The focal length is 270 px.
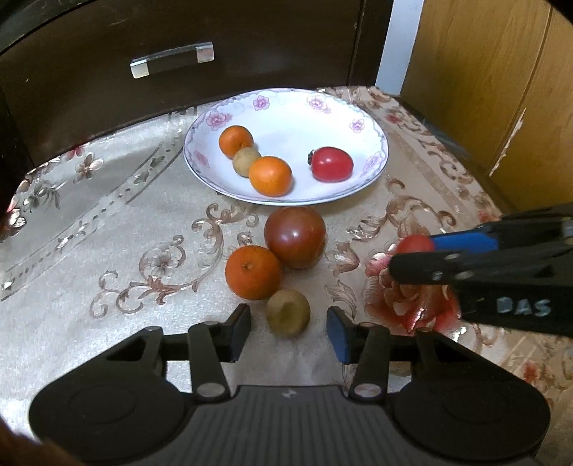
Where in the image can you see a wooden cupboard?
(501,72)

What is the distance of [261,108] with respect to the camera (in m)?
0.27

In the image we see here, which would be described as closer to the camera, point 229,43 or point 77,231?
point 77,231

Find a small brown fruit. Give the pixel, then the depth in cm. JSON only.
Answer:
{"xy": [287, 313], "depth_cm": 15.0}

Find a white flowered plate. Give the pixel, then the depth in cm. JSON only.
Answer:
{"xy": [372, 158], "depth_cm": 21.7}

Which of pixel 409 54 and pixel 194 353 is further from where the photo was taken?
pixel 409 54

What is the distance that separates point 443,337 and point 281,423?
7.1 cm

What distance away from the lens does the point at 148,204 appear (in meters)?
0.21

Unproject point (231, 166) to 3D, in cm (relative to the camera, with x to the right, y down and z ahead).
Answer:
(-5.1, -7.4, 22.8)

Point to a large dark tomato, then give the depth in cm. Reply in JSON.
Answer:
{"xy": [294, 232], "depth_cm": 16.4}

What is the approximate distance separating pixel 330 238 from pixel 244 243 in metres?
0.07

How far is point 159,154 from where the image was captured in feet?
0.82

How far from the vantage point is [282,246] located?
16.6 cm

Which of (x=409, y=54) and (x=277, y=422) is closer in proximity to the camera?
(x=277, y=422)

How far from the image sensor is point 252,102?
0.870 ft

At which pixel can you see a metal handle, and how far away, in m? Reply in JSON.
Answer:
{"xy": [172, 59], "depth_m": 0.207}

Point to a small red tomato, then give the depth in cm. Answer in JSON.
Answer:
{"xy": [414, 245], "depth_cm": 15.2}

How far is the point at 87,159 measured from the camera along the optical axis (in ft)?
0.78

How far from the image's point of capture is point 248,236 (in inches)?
7.97

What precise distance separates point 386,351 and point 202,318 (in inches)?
4.87

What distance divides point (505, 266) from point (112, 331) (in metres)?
0.22

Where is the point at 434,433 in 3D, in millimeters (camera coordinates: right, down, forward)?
(30, 38, 39)

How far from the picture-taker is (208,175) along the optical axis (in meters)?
0.20
